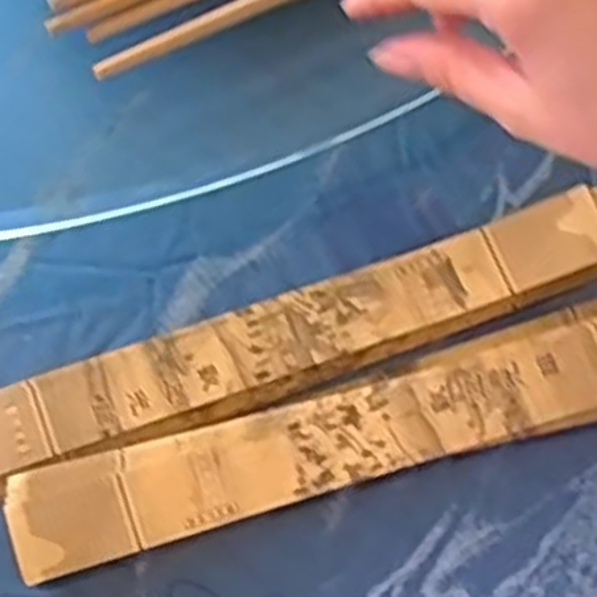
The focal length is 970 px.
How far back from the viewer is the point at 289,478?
354 mm

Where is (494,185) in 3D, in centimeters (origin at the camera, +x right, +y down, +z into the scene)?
(8.1, -4.5, 42.7)

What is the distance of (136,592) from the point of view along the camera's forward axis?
35.3cm

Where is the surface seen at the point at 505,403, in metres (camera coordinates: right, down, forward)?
(0.077, 0.040, 0.371)

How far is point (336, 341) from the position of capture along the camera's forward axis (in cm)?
38.2

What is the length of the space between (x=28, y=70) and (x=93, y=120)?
0.038 meters

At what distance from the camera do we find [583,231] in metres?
0.403

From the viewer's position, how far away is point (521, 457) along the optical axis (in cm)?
38.5

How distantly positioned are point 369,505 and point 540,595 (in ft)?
0.235

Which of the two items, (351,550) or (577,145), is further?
(351,550)

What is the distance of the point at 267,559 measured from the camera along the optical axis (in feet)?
1.193

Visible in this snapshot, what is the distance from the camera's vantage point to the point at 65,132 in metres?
0.421

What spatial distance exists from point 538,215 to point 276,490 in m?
0.154

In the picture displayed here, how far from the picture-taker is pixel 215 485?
350 mm

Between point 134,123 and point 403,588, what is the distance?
0.724 ft

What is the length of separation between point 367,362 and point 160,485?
0.098 metres

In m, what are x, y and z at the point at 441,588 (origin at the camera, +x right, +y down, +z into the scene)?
(0.054, 0.110, 0.363)

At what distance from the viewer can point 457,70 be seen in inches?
13.41

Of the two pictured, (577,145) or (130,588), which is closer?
(577,145)

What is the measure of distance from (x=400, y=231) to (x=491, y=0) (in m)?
0.128
